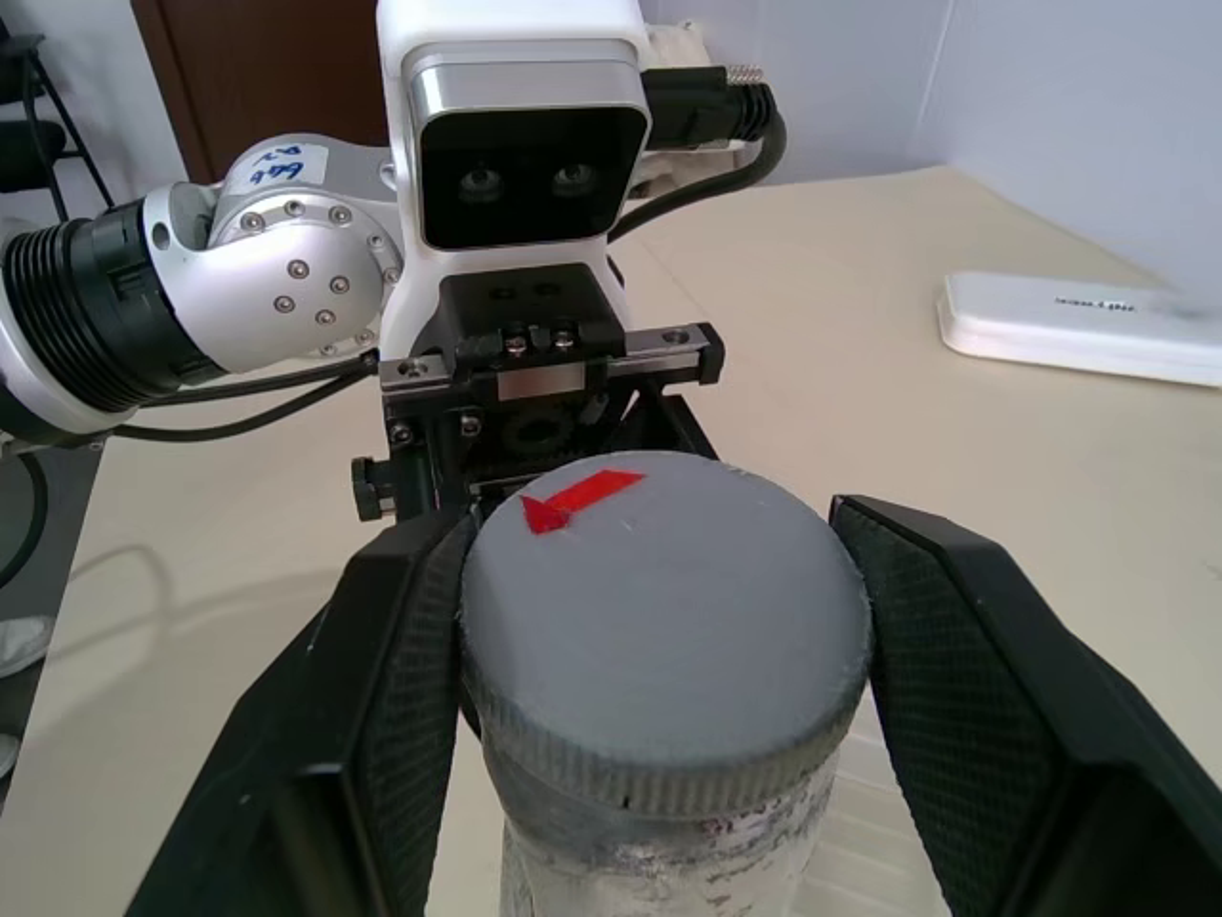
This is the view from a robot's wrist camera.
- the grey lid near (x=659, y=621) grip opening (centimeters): 5
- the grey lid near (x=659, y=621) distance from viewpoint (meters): 0.08
